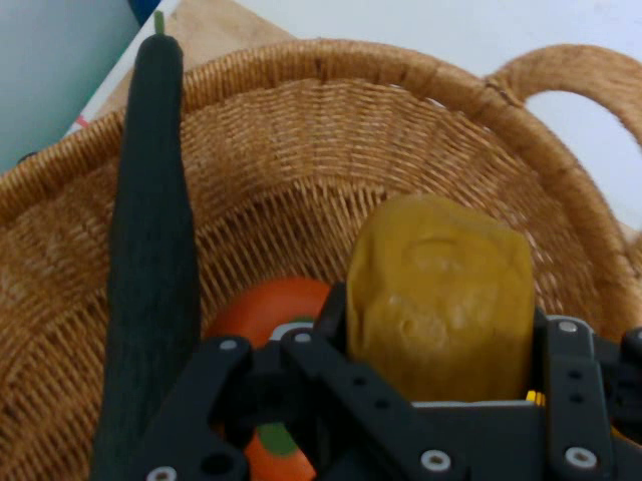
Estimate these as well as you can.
> Please report the distance between the lens and the spot at 43,264. (Unit: mm)
Around 279 mm
> Is the spot at 473,395 further away from the camera than the spot at 288,226?
No
> Give me the depth of the spot at 84,358. (Unit: mm)
Around 290 mm
> Give the depth of the spot at 506,188 relative to the camera. (Unit: mm)
Around 299 mm
> Find the depth of the spot at 486,65. (Unit: mm)
Around 349 mm
